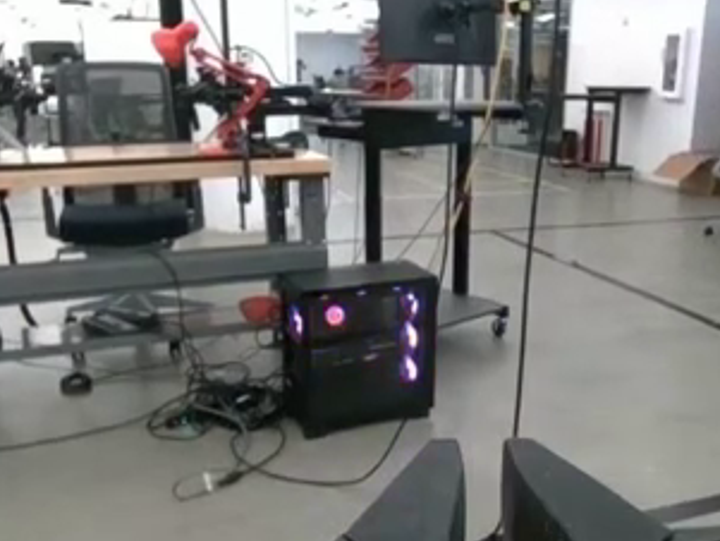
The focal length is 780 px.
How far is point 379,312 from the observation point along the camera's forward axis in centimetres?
243.2

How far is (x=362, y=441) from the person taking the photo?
7.725ft

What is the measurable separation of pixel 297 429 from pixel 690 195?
15.261ft

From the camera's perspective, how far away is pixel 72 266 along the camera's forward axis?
2262 millimetres

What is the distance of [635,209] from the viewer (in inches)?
217.58

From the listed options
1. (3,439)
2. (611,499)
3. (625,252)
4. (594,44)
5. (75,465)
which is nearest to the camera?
(611,499)

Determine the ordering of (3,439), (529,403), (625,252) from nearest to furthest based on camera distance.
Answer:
(3,439) → (529,403) → (625,252)

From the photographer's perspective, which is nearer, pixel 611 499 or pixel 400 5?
pixel 611 499

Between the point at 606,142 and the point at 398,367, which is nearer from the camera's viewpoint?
the point at 398,367

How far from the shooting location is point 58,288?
88.67 inches

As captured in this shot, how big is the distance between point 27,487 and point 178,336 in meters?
0.705

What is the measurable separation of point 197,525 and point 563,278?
2708mm

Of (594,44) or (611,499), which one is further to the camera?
(594,44)

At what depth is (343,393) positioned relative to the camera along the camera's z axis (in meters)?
2.434

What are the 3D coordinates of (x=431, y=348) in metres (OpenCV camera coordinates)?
(0.237, 0.257, 2.514)

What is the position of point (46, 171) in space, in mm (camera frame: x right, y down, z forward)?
(-792, -248, 2035)

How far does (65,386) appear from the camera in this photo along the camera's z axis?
9.214 ft

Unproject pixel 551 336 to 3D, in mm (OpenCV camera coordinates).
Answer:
(824, 285, 3273)

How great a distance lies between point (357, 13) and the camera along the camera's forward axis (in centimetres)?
514.4

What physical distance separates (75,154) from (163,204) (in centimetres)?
42.0

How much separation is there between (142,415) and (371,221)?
1104mm

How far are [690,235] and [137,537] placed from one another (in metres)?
4.249

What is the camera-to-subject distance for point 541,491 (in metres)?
0.084
